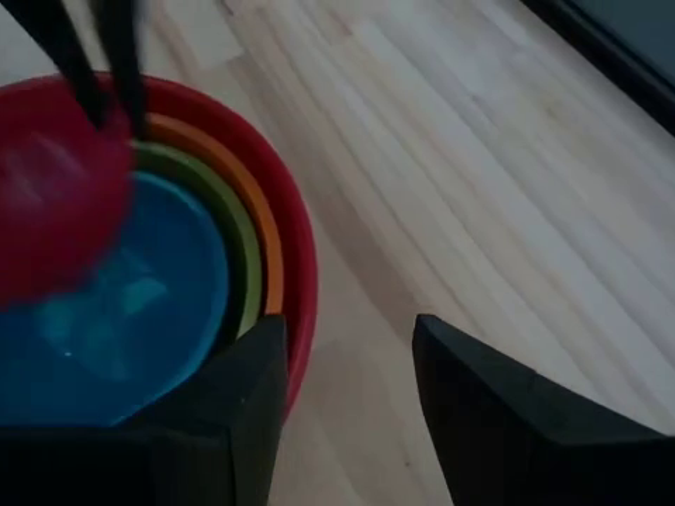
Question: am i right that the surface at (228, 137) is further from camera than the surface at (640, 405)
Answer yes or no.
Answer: No

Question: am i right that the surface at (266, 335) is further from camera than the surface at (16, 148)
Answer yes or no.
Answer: No

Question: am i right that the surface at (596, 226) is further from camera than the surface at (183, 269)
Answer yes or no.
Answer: Yes

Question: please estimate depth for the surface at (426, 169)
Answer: 362mm

